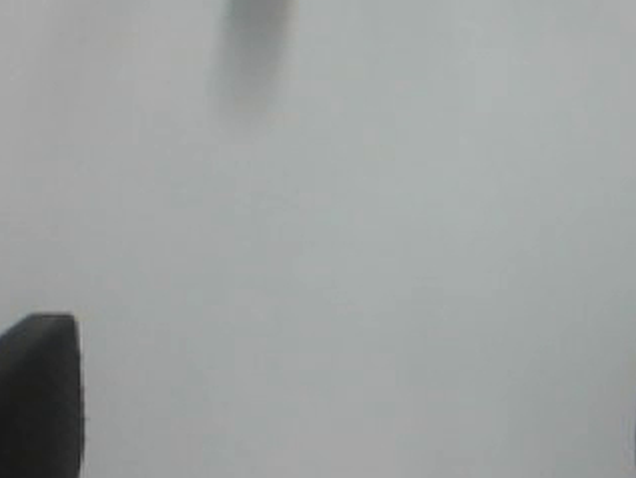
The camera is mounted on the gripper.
### Find the distance between the surface at (448, 428) and the camera. Measure in m.
0.373 metres

### Judging from the image, how far is the surface at (448, 428) from the surface at (624, 350), in m?
0.079 metres

### Report the depth value at the surface at (600, 344). Measure in m.
0.395 metres

### Range to the surface at (624, 350), in m?
0.393 metres

### Depth estimate for the surface at (287, 195), please. Measure in m.
0.430 metres

### Give the depth of the surface at (494, 143) relative to the camera. Measure in m.
0.451 metres

